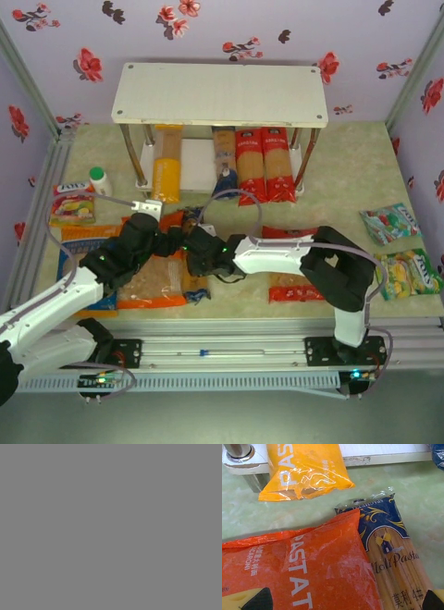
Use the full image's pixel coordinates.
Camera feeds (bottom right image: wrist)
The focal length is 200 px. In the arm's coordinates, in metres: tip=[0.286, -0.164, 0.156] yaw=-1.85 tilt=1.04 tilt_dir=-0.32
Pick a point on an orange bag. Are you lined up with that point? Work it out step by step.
Orange bag: pixel (311, 580)
Going straight down, the gripper lands at: (342, 609)
Gap right in the image: about -0.027 m
Gap up in the image: about 0.022 m
Image right, in the arm's axes = (cos(yaw), sin(yaw)) = (cos(-1.85), sin(-1.85)) = (-0.276, -0.961)
Image up, in the arm's axes = (-sin(yaw), cos(yaw)) = (0.961, -0.276)
Move = gap right * image right + gap up * image up = -0.027 * (-0.276, -0.961) + 0.022 * (0.961, -0.276) = (0.029, 0.020) m
New position = tip + move = (0.286, -0.164) + (0.029, 0.020) = (0.315, -0.144) m
Length of the move = sqrt(0.029^2 + 0.020^2) = 0.035 m
Lined up (within 0.02 m)? 0.035 >= 0.02, so no
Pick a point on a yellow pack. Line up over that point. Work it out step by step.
Yellow pack: pixel (301, 447)
Going straight down, the gripper lands at: (342, 609)
Gap right in the image: about -0.045 m
Gap up in the image: about 0.139 m
Image right, in the arm's axes = (cos(yaw), sin(yaw)) = (cos(-1.85), sin(-1.85)) = (-0.276, -0.961)
Image up, in the arm's axes = (-sin(yaw), cos(yaw)) = (0.961, -0.276)
Move = gap right * image right + gap up * image up = -0.045 * (-0.276, -0.961) + 0.139 * (0.961, -0.276) = (0.146, 0.005) m
New position = tip + move = (0.286, -0.164) + (0.146, 0.005) = (0.432, -0.159) m
Length of the move = sqrt(0.146^2 + 0.005^2) = 0.146 m
Lined up before the move (within 0.02 m)? 0.146 >= 0.02, so no
